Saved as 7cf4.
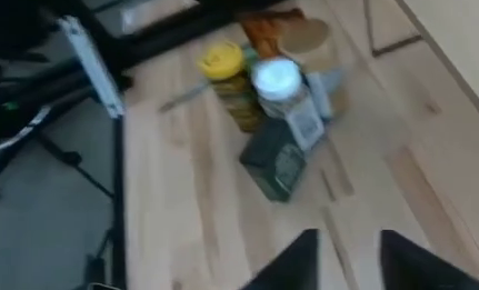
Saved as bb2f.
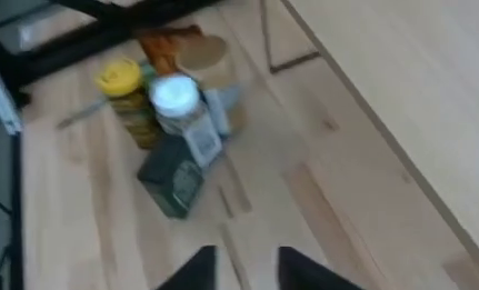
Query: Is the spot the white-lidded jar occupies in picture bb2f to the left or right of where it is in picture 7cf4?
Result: Left.
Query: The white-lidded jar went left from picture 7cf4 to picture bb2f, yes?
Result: Yes.
